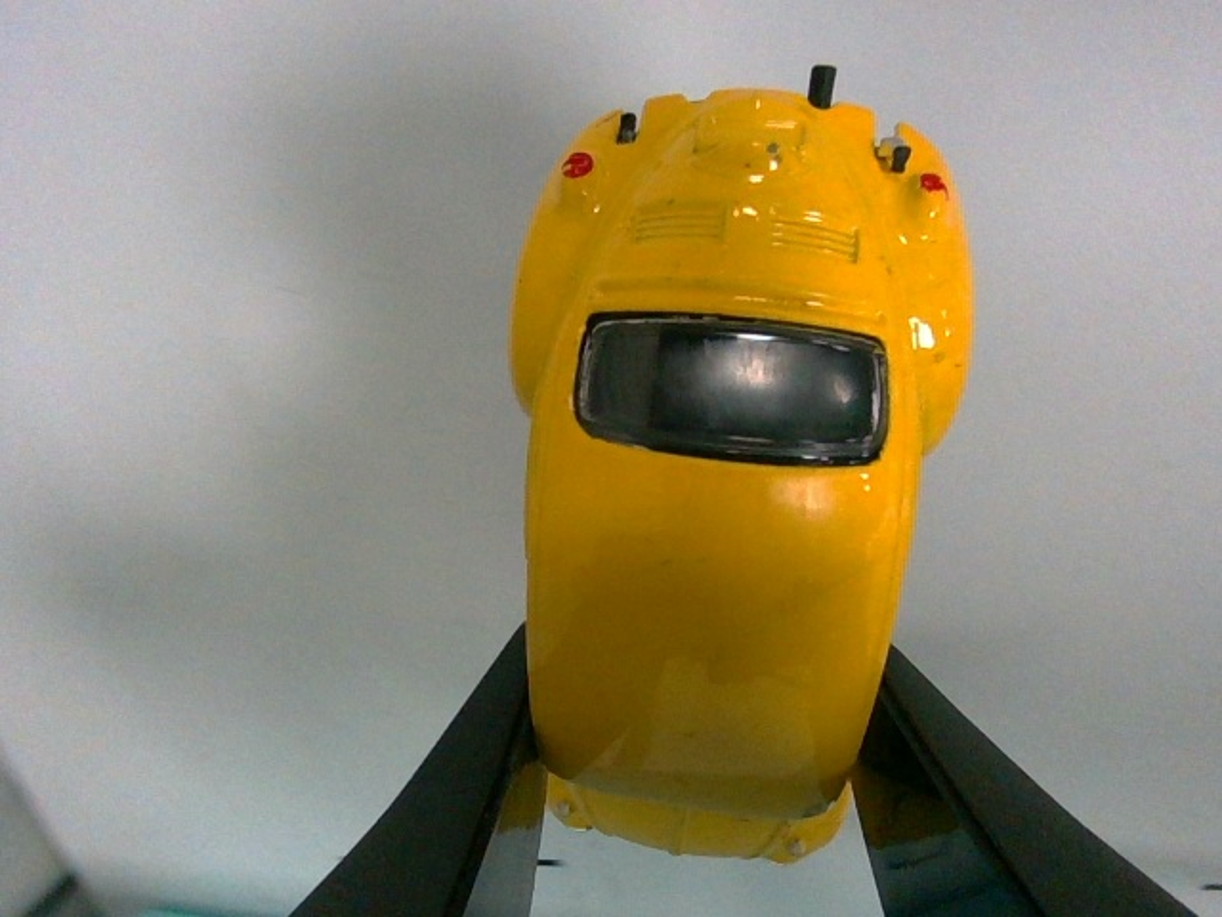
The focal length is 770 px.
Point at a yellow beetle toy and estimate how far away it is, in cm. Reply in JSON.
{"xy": [736, 574], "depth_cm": 6.6}
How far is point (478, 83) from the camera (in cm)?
13.6
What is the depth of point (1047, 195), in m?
0.118
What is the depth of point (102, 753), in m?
0.256
